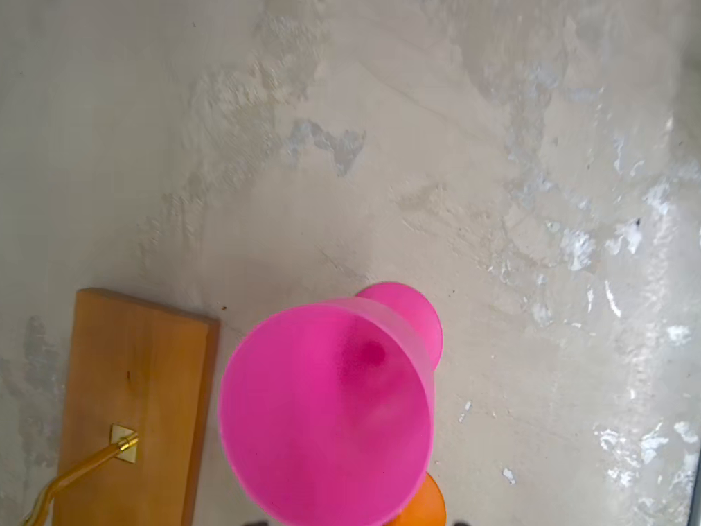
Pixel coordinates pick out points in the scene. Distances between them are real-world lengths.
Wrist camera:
The direct distance between pixel <533, 154> and pixel <4, 240> works out to 446 mm.
Relative to the camera, pixel <533, 154> sits at a depth of 308 mm.
Measured from the camera, pixel <269, 153> is 355 mm away.
Of pixel <263, 86> and pixel <657, 143>, the lower depth value goes to pixel <657, 143>.
From the camera's viewpoint, the farther of pixel <4, 240> and pixel <325, 146> is pixel <4, 240>.
